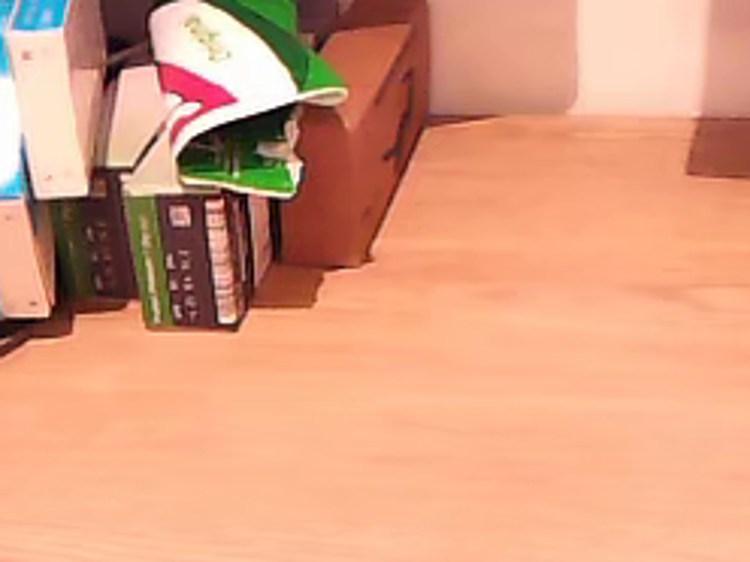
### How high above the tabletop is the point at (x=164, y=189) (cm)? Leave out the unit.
5.0

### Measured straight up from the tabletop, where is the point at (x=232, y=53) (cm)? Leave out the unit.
7.8

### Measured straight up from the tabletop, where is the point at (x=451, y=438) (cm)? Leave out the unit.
0.0

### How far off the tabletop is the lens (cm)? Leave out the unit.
21.7

